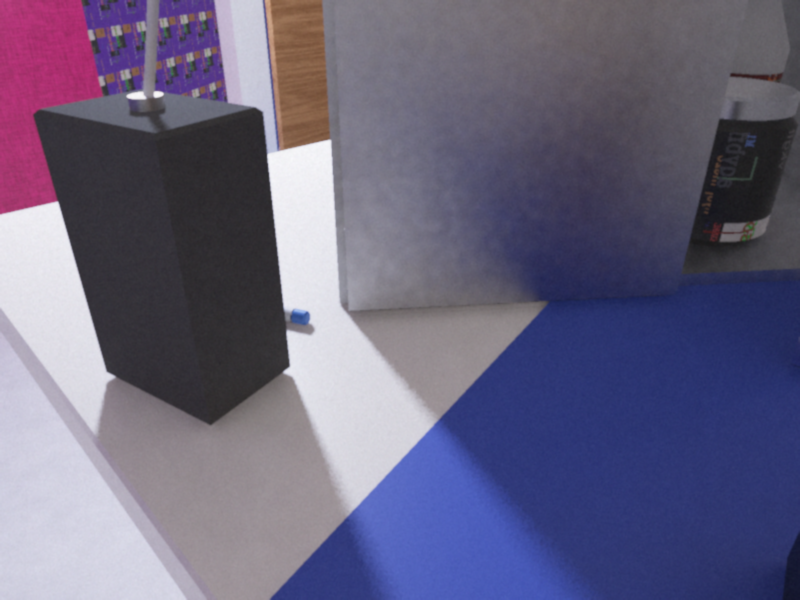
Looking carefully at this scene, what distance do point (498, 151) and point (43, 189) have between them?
85.60 inches

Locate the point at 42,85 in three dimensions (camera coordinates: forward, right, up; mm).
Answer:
(1970, -1135, 681)

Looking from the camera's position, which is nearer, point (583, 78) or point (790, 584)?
point (790, 584)

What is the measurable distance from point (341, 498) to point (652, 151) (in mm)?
239

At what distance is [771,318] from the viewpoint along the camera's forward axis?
0.358m

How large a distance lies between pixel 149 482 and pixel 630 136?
0.283 metres

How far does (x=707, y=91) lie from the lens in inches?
12.52

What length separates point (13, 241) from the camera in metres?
0.458

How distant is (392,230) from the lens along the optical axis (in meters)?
0.338

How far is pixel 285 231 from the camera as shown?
473 mm

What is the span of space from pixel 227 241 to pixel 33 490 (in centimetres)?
124.4

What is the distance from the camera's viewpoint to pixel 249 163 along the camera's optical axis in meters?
0.253

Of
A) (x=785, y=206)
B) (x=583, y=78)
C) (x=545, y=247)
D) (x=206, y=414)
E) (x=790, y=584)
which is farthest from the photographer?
(x=785, y=206)

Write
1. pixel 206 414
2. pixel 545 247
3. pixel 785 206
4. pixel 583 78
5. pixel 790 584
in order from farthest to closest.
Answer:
pixel 785 206, pixel 545 247, pixel 583 78, pixel 206 414, pixel 790 584

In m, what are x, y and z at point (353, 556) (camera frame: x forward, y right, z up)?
(0.217, -0.016, -0.090)

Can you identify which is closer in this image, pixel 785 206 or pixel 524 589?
pixel 524 589

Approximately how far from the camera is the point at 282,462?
0.850 ft

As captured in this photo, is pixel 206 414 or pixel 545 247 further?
pixel 545 247

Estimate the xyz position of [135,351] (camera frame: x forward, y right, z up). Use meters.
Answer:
(0.284, -0.121, -0.024)

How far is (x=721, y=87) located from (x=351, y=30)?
190mm

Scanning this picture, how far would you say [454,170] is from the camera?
1.067 feet

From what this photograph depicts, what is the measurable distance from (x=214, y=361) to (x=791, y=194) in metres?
0.488

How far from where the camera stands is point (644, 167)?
0.335 m
